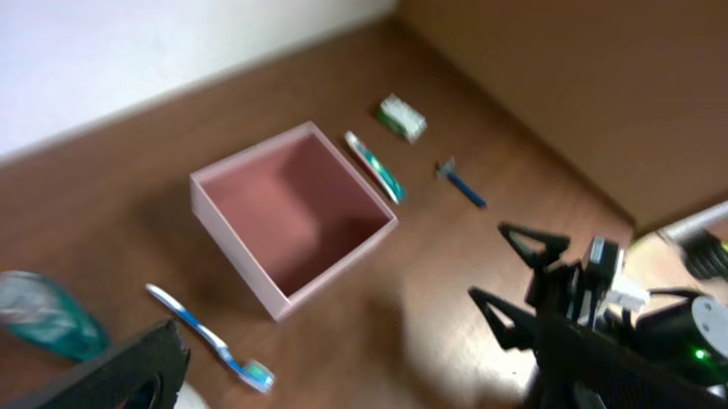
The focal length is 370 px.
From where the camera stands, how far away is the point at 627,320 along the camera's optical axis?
0.385 m

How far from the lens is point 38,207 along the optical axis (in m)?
0.455

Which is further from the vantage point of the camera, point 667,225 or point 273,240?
point 667,225

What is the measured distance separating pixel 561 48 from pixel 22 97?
91.0 cm

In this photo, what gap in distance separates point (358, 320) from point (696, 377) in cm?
36.0

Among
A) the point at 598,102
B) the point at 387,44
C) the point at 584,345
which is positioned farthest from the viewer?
the point at 387,44

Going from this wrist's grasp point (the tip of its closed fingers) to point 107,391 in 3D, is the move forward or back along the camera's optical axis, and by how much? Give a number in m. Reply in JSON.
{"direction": "back", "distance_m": 0.027}

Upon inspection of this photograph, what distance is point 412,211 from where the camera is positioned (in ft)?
2.107

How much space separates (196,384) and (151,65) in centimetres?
44.5

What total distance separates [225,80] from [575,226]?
0.743 metres

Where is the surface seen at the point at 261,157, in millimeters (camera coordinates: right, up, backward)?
(-143, 66, -508)

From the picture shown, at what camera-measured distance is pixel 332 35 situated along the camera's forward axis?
32.49 inches

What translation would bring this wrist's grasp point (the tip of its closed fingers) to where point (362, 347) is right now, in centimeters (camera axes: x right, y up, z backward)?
(-0.3, -15.7, -40.2)

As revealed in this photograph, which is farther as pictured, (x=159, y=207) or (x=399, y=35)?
(x=399, y=35)

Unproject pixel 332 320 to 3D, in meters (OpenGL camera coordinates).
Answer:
(-0.044, -0.157, -0.503)

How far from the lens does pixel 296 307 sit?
1.624ft

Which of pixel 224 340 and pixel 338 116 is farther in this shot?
pixel 338 116

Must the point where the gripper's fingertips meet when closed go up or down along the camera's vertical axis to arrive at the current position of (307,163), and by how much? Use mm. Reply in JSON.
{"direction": "up", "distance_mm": 102}

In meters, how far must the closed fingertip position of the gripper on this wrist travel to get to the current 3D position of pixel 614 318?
0.404

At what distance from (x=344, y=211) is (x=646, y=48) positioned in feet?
2.111

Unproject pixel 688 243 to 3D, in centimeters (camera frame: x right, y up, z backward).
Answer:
(223.5, -26.4, -252.3)

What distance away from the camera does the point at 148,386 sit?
0.081 m

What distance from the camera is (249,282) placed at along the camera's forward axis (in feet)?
1.554

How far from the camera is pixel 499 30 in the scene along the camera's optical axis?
0.831m

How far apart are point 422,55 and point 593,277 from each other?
0.710m

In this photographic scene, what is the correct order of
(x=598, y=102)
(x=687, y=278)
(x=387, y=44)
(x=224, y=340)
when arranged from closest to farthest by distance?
(x=224, y=340), (x=598, y=102), (x=387, y=44), (x=687, y=278)

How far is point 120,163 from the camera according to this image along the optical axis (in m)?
0.518
